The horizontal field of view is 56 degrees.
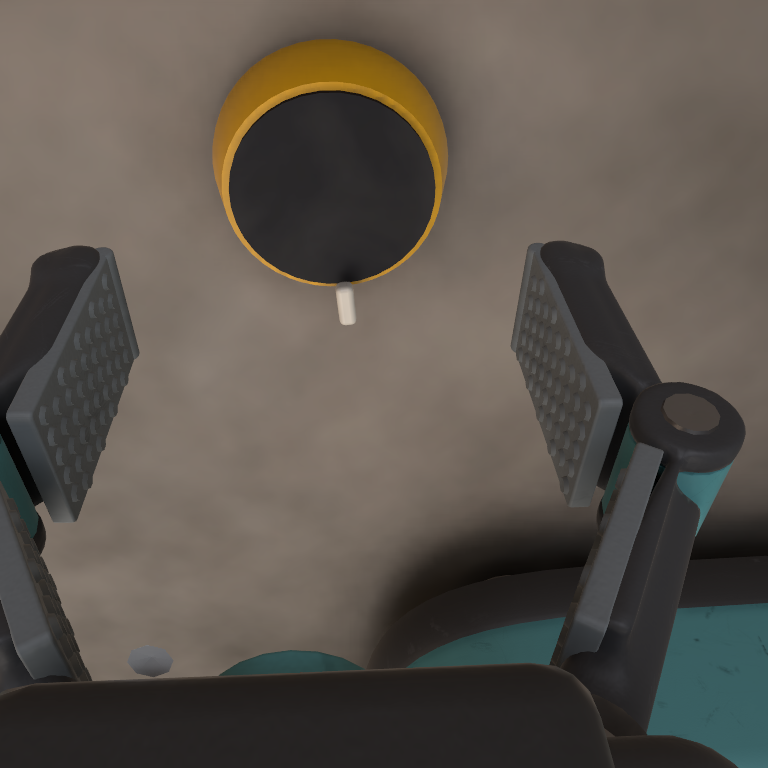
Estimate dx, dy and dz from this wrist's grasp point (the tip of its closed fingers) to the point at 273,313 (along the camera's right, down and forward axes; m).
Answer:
(-0.033, -0.017, 0.156)

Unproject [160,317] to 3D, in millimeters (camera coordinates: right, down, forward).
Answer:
(-89, -26, 288)

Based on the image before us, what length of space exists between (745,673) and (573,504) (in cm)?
27.8

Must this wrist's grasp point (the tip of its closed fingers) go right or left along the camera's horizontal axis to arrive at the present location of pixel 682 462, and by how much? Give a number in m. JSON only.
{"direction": "right", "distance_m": 0.050}

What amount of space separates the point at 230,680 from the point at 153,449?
31.6 cm

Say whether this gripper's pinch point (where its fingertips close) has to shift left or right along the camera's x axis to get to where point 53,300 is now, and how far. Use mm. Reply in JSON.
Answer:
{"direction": "left", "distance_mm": 42}

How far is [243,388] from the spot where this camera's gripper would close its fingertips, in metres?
0.19

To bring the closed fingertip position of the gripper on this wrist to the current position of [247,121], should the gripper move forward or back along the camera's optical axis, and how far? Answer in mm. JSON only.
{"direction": "forward", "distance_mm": 81}

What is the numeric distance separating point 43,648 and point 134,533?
31.8cm

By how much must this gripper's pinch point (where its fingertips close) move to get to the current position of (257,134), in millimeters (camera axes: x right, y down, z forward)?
(-27, -63, 81)

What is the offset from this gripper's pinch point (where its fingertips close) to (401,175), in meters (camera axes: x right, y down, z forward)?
(0.016, -0.054, 0.093)

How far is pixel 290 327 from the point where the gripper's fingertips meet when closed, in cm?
16.4

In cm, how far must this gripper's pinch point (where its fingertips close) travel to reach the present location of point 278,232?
11.3

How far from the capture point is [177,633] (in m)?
0.44

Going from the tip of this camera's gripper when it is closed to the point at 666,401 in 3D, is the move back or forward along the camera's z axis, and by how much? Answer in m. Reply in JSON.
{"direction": "back", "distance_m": 0.035}

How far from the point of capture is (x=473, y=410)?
1.100 feet

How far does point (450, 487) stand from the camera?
0.37 m

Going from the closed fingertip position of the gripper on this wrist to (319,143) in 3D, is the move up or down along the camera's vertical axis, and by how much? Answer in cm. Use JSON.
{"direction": "up", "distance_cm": 6.1}

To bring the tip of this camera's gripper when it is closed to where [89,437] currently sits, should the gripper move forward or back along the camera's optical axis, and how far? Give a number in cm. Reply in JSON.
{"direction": "back", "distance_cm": 1.7}

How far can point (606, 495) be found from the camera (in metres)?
0.11
